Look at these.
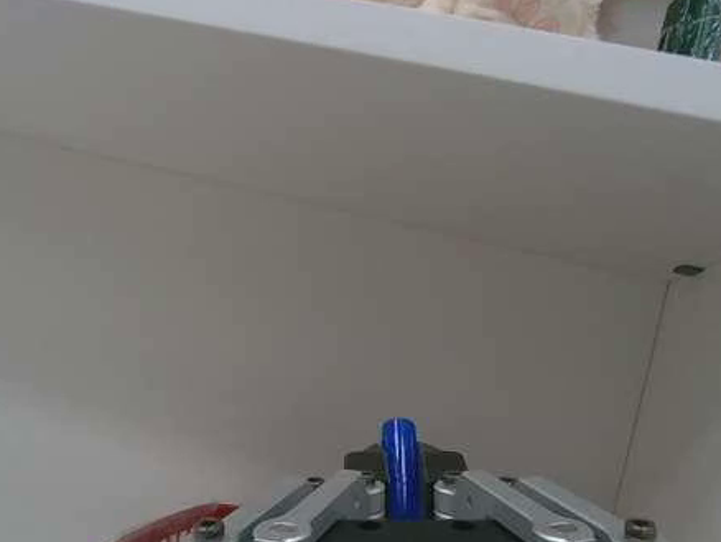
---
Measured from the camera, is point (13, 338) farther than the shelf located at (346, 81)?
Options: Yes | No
Yes
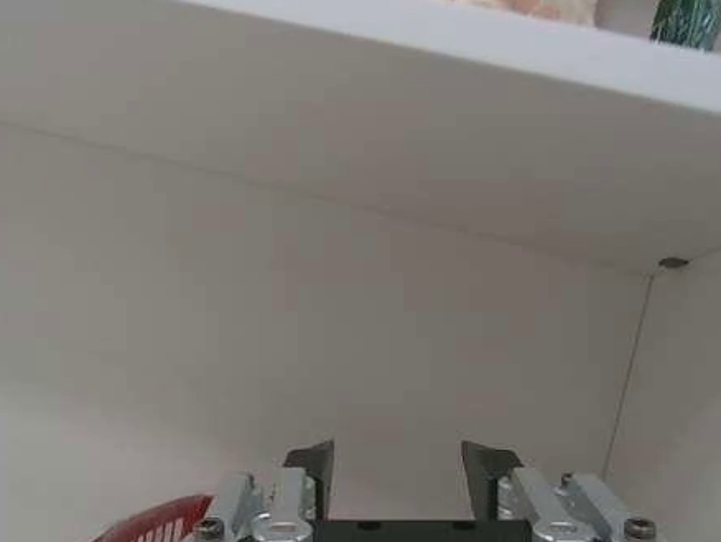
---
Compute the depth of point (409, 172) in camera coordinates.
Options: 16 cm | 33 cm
33 cm
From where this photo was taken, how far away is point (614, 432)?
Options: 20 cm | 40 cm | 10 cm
40 cm
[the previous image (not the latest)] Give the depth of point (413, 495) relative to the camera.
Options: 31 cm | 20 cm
20 cm
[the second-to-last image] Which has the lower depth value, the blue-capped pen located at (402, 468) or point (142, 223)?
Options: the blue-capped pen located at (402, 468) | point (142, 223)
the blue-capped pen located at (402, 468)
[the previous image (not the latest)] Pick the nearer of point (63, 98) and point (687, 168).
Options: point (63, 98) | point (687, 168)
point (687, 168)
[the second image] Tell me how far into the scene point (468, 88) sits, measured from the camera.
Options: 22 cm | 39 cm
22 cm
